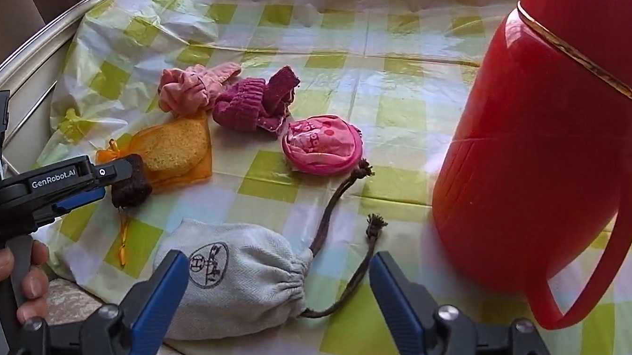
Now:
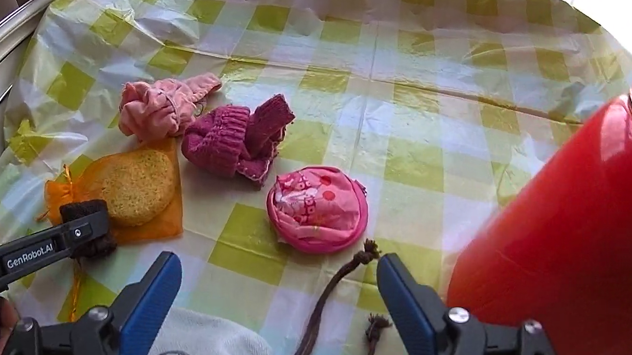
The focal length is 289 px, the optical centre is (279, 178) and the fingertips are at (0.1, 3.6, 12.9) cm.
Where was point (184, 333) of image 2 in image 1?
[218, 235]
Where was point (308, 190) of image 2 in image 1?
[313, 130]
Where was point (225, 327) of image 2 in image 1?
[252, 227]
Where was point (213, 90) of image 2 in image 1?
[234, 74]
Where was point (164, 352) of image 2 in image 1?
[202, 247]
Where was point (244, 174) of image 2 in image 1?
[263, 127]
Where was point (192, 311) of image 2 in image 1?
[225, 223]
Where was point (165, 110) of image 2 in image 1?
[197, 87]
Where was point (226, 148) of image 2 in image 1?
[248, 107]
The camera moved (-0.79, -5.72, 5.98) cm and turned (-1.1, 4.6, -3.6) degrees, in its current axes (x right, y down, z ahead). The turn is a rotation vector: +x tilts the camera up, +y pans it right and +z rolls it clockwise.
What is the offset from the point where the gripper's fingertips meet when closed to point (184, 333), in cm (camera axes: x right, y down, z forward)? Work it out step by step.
Match in image 1: (218, 235)
Lens distortion: too large to triangulate
Depth ≈ 14.4 cm
Right of the camera ≈ -5.6 cm
Down from the camera ≈ 9.1 cm
From the fingertips = (right, down, depth) - fingertips = (-5.6, 9.1, 14.4) - (0.1, 3.6, 12.9) = (-5.7, 5.5, 1.5) cm
Would the fingertips close on that exact spot? no
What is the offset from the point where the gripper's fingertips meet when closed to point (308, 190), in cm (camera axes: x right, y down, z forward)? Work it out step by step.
Match in image 1: (313, 130)
Lens distortion: small
Corrected for the turn = (313, 130) rotated by (1.1, -4.6, 3.6) degrees = (293, 126)
Shift in y = 126 - 190 = -64 px
Pixels from centre = 126 - 178 = -52 px
Depth = (focal length × move down - pixels from centre × move ahead) / shift = (289 × (-5.72) - (-52) × 5.98) / (-64) = (-1653.08 - (-310.96)) / (-64) = -1342.12 / (-64) = 21.0 cm
Right of the camera = (x - centre x) × depth / focal length = (308 - 279) × 21.0 / 289 = 2.1 cm
Down from the camera = (y - centre y) × depth / focal length = (190 - 178) × 21.0 / 289 = 0.9 cm
From the fingertips = (right, down, depth) - fingertips = (2.1, 0.9, 21.0) - (0.1, 3.6, 12.9) = (2.0, -2.7, 8.1) cm
Would the fingertips close on that exact spot? no
